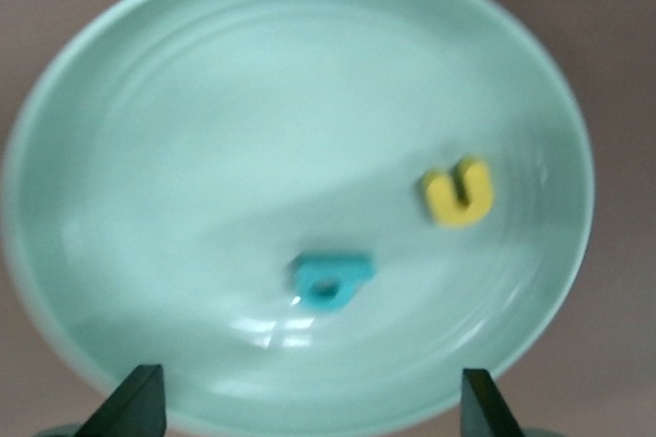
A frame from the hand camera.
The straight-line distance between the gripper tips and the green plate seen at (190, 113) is 3.9 inches.
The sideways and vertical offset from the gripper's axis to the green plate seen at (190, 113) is 1.7 inches to the left and 3.4 inches up.
